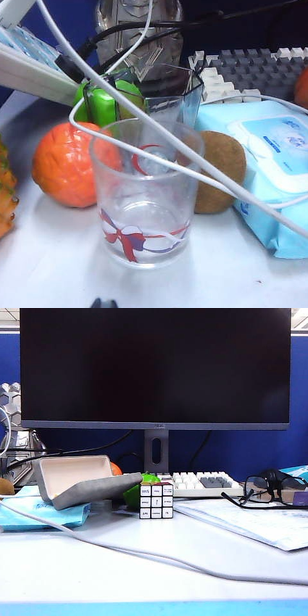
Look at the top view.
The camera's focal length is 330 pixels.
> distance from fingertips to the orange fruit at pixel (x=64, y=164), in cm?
18 centimeters
